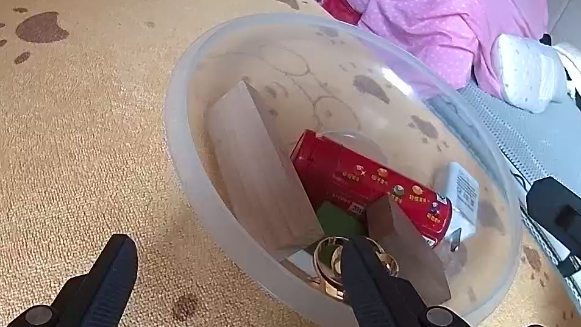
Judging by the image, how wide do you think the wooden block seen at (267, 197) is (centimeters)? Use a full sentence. To grasp the wooden block seen at (267, 197), the gripper must open about 3.3 centimetres.
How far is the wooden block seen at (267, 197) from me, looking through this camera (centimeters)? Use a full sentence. The wooden block seen at (267, 197) is at a depth of 15.8 centimetres.
